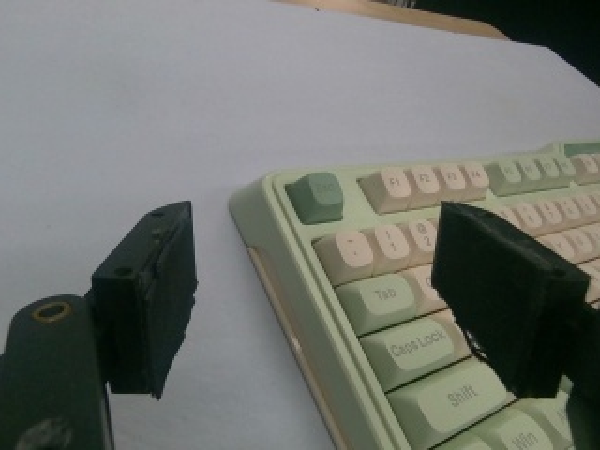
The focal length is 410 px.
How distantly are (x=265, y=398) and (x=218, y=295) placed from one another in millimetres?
42

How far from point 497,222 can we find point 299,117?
0.184 meters

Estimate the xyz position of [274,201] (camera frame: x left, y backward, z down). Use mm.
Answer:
(10, -160, -9)

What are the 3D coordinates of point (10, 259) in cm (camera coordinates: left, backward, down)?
(10.1, -13.4, 1.2)

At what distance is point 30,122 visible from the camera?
0.175 meters

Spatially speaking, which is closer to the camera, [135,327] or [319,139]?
[135,327]

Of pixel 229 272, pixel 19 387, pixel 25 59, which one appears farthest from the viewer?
pixel 25 59

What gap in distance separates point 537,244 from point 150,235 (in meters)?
0.075

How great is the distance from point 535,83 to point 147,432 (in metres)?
0.519

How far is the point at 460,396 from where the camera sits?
0.432 ft

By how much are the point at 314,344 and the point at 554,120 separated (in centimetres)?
39.4

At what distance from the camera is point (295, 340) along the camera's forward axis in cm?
15.0

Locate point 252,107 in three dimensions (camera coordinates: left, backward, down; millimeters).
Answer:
(29, -245, -71)

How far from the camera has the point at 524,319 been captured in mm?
75

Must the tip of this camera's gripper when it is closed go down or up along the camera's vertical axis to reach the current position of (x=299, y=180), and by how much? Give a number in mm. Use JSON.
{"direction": "up", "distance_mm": 19}

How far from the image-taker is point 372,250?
152mm

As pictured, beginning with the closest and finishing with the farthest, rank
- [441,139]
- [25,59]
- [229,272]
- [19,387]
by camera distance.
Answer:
[19,387], [229,272], [25,59], [441,139]

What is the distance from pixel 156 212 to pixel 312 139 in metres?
0.167

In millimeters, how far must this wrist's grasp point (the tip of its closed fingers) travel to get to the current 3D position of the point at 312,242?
43

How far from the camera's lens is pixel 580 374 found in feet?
0.228

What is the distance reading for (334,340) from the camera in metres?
0.134

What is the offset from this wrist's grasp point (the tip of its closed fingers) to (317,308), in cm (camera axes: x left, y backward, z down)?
(-0.3, -2.8, 2.6)

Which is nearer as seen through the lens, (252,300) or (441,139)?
(252,300)

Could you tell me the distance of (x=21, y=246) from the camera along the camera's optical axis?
0.456 ft

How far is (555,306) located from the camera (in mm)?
71

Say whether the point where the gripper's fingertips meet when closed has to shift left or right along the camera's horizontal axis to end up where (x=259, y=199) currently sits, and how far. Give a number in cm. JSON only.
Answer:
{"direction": "left", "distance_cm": 1.9}

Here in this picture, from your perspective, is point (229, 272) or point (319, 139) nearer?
point (229, 272)
